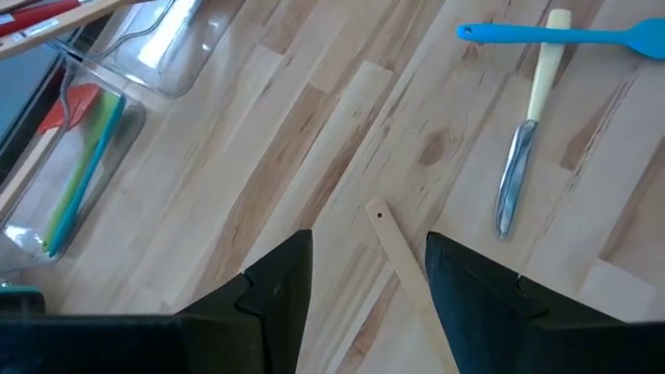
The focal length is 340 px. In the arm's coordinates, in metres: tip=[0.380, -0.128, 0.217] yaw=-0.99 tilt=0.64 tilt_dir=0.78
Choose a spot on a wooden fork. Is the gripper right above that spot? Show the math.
Wooden fork: pixel (408, 267)
Going straight down, the gripper lands at: (381, 273)
Error right in the picture ≈ 0.024 m
Error up in the picture ≈ 0.004 m
Picture right, in the arm's axes = (cos(yaw), sin(yaw)) = (cos(-0.99), sin(-0.99)) = (0.549, -0.836)
Picture up, in the arm's axes = (-sin(yaw), cos(yaw)) = (0.836, 0.549)
Move = error right · picture right + error up · picture up = 0.024 · (0.549, -0.836) + 0.004 · (0.836, 0.549) = (0.017, -0.018) m
Goal = tip + move = (0.380, -0.128) + (0.017, -0.018) = (0.397, -0.146) m
Distance to move = √(0.017² + (-0.018)²) = 0.025 m
Lined up (within 0.02 m)? 0.025 ≥ 0.02, so no
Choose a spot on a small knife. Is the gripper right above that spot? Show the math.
Small knife: pixel (516, 170)
Going straight down, the gripper lands at: (381, 273)
Error right in the picture ≈ 0.123 m
Error up in the picture ≈ 0.085 m
Picture right, in the arm's axes = (cos(yaw), sin(yaw)) = (cos(-0.99), sin(-0.99)) = (0.549, -0.836)
Picture up, in the arm's axes = (-sin(yaw), cos(yaw)) = (0.836, 0.549)
Move = error right · picture right + error up · picture up = 0.123 · (0.549, -0.836) + 0.085 · (0.836, 0.549) = (0.139, -0.056) m
Goal = tip + move = (0.380, -0.128) + (0.139, -0.056) = (0.519, -0.184) m
Distance to move = √(0.139² + (-0.056)²) = 0.150 m
Lined up (within 0.02 m)? 0.150 ≥ 0.02, so no
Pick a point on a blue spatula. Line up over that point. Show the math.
Blue spatula: pixel (567, 35)
Going straight down, the gripper lands at: (381, 273)
Error right in the picture ≈ 0.172 m
Error up in the picture ≈ 0.196 m
Picture right, in the arm's axes = (cos(yaw), sin(yaw)) = (cos(-0.99), sin(-0.99)) = (0.549, -0.836)
Picture up, in the arm's axes = (-sin(yaw), cos(yaw)) = (0.836, 0.549)
Move = error right · picture right + error up · picture up = 0.172 · (0.549, -0.836) + 0.196 · (0.836, 0.549) = (0.258, -0.036) m
Goal = tip + move = (0.380, -0.128) + (0.258, -0.036) = (0.638, -0.164) m
Distance to move = √(0.258² + (-0.036)²) = 0.260 m
Lined up before the move (within 0.02 m)? 0.260 ≥ 0.02, so no
